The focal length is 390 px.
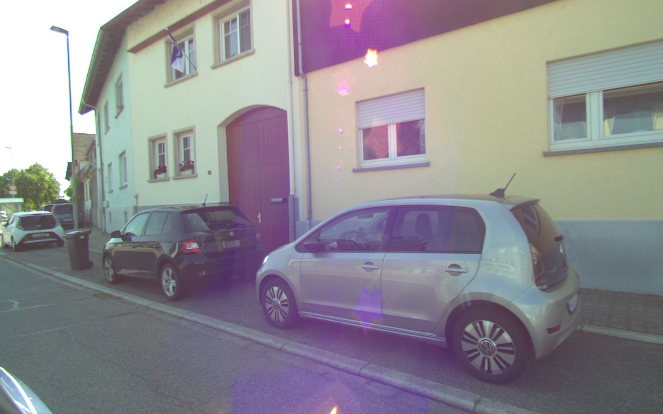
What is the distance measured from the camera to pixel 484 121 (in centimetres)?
627

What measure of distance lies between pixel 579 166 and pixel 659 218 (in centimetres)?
114

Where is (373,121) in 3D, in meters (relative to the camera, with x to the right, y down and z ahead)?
(0.82, -1.62, 7.59)

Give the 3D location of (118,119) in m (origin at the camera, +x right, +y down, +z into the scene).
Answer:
(-8.60, -3.42, 15.62)

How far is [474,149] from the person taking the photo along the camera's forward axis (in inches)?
251

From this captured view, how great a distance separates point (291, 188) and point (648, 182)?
6.55 meters

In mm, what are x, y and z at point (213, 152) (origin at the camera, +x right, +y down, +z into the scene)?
(-3175, -1428, 10466)

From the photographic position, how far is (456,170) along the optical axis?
6.54m

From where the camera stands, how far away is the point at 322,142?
818cm

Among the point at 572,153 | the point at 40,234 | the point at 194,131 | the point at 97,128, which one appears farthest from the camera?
the point at 97,128

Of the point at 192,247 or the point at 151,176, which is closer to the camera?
the point at 192,247

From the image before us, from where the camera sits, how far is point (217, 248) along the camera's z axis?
5.96 metres

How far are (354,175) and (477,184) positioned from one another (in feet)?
7.84

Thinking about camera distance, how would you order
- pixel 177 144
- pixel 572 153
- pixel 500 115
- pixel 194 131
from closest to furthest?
1. pixel 572 153
2. pixel 500 115
3. pixel 194 131
4. pixel 177 144

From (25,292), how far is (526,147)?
9.40 metres

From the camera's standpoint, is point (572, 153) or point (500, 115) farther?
point (500, 115)

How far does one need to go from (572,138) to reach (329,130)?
14.2 ft

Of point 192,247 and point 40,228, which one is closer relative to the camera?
point 192,247

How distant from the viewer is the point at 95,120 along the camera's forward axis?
23337mm

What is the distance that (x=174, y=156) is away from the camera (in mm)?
11588

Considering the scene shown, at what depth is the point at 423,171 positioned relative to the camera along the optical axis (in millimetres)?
6886

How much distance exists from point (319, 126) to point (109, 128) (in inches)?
557

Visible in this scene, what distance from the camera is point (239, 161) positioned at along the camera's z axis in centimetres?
1028
